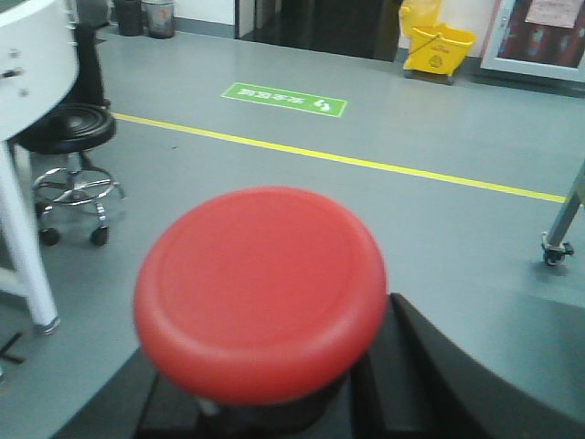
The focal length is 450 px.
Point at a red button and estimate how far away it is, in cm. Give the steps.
Location: (260, 291)
Endpoints: (135, 296), (386, 296)
Size in the image = 386 − 135 = 251 px
Actual size ≈ 4.1 cm
Depth = focal length × actual size ÷ size in the image = 450 × 4.1 ÷ 251 = 7.4 cm
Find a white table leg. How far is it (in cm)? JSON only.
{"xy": [23, 248], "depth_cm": 119.8}
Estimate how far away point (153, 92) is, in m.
2.934
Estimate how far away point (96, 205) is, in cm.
168.5
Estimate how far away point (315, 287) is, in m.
0.073
